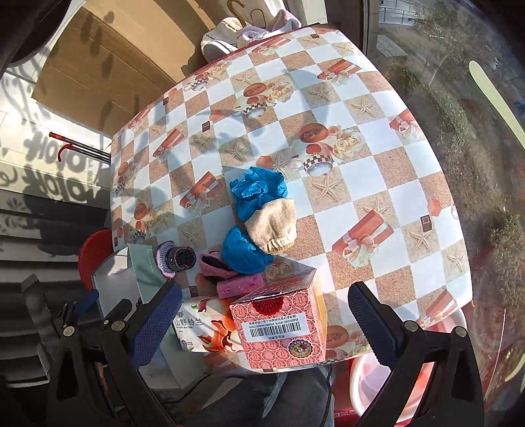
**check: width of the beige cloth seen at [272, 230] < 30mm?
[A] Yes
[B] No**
[B]

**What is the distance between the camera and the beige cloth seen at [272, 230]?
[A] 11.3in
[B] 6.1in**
[A]

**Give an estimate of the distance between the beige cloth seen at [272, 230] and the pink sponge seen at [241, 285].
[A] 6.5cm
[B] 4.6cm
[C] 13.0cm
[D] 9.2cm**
[D]

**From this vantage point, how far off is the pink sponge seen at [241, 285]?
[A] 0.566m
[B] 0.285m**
[B]

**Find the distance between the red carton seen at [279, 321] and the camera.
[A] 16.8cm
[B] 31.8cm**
[A]

